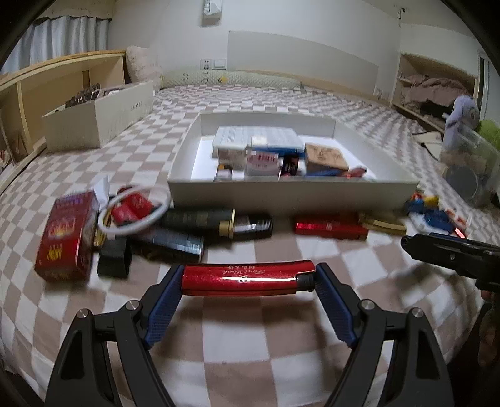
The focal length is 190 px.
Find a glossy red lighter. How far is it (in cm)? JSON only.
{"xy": [264, 279], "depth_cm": 10.5}
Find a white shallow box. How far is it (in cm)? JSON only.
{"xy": [387, 184], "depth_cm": 17.6}
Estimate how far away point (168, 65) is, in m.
0.92
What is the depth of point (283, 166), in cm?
25.2
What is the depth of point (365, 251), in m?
0.16
